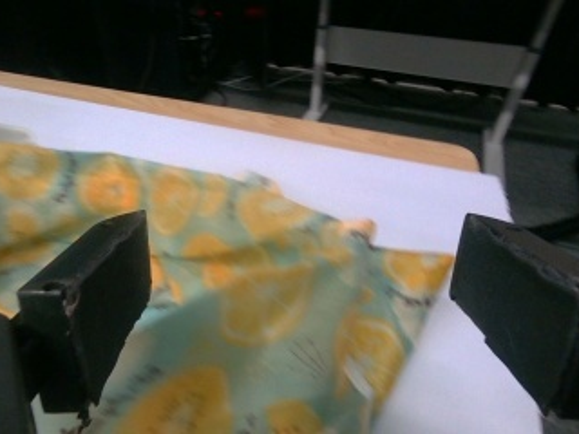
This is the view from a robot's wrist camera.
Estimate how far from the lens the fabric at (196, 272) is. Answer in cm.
25.5

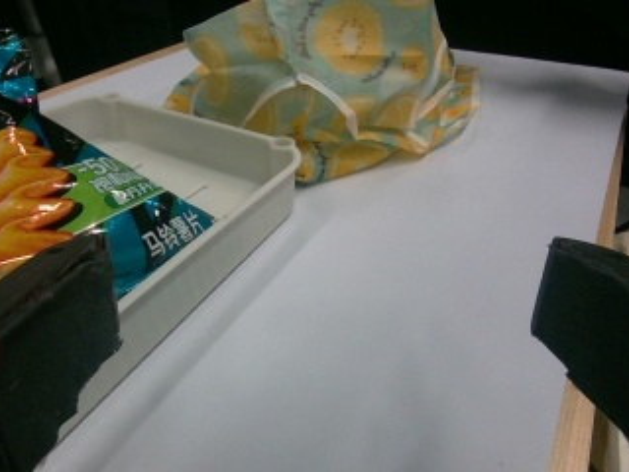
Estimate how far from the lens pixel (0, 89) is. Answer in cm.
22.0

